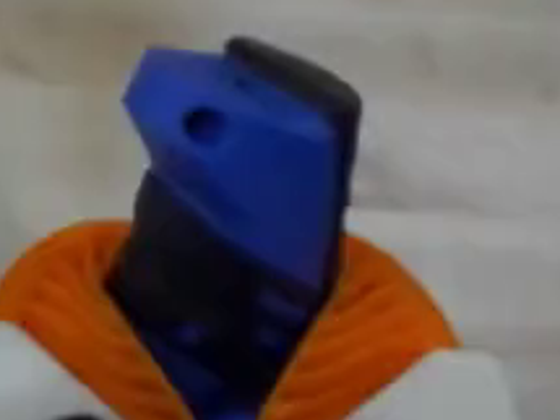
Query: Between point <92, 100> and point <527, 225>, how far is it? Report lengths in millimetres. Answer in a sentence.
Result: Point <92, 100> lies at a distance from point <527, 225> of about 202 millimetres.
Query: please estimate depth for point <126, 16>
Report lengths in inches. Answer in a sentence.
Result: Seen from the camera, point <126, 16> lies at a depth of 16.6 inches.
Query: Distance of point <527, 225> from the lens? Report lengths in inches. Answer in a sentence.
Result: Along the camera's viewing axis, point <527, 225> is 17.3 inches out.
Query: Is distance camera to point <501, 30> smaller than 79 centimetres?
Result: yes
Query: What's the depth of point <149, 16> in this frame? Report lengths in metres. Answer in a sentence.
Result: Point <149, 16> sits 0.425 metres from the camera.
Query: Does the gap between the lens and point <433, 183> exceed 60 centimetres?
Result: no
